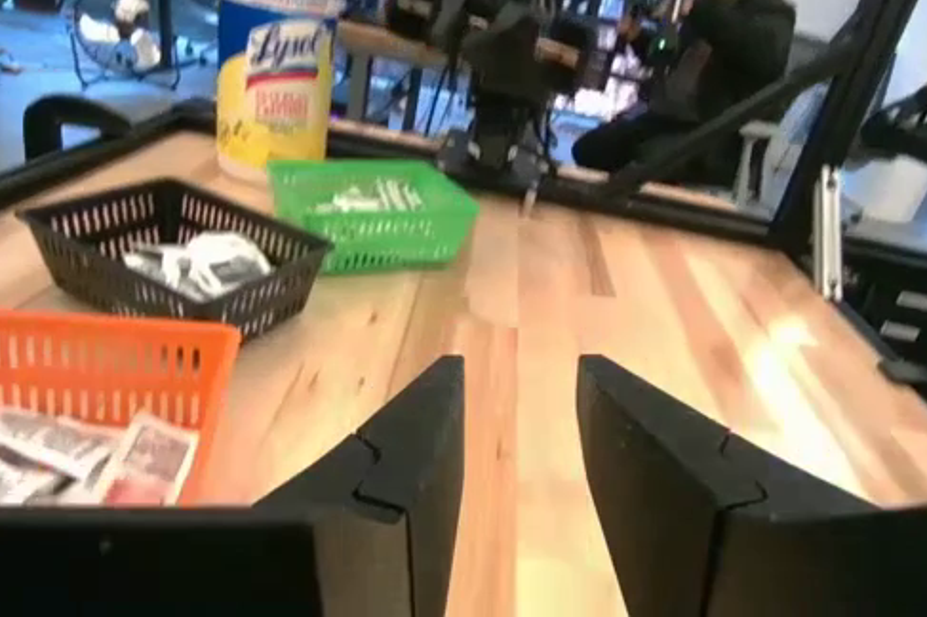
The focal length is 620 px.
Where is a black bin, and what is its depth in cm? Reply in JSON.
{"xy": [166, 223], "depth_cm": 45.6}
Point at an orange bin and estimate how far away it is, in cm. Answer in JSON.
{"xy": [94, 368], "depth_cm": 28.5}
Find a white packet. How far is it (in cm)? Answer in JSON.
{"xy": [65, 444], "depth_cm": 26.1}
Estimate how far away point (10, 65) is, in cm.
378.5
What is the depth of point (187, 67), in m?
4.055
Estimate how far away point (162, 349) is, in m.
0.289
